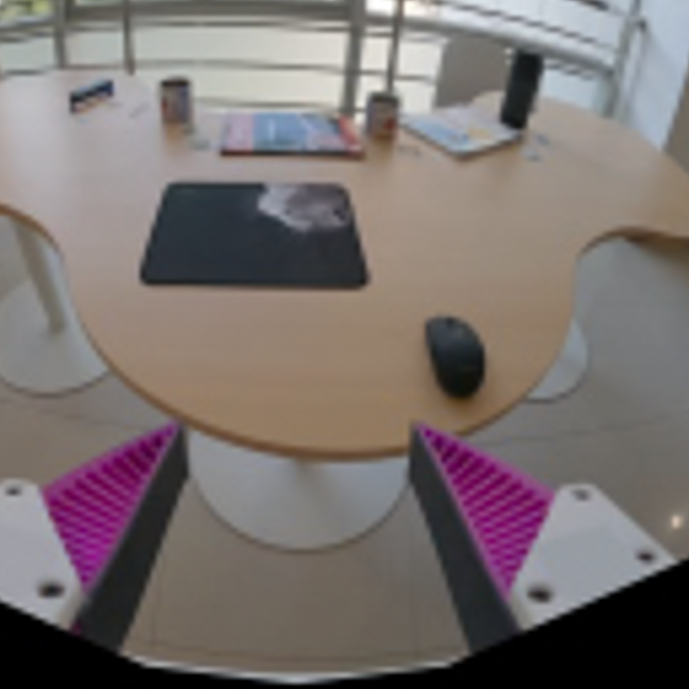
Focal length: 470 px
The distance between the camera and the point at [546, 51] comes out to 199.3cm.
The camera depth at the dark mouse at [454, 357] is 49.7cm.
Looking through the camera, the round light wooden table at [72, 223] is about 60.8cm away.
